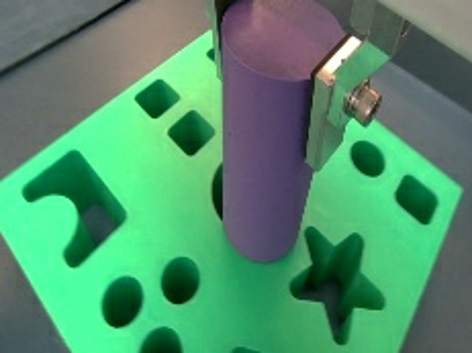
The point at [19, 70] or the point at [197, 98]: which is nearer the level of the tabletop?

The point at [19, 70].

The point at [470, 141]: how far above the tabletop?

0.000 metres.

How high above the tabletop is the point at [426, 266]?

0.049 metres.

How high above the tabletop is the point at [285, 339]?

0.050 metres.

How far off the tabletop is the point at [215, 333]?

0.050 metres.

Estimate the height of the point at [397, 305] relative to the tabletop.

0.049 metres.

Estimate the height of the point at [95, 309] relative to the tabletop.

0.050 metres.

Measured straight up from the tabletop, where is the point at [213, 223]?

0.050 metres.

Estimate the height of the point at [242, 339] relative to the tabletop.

0.050 metres.

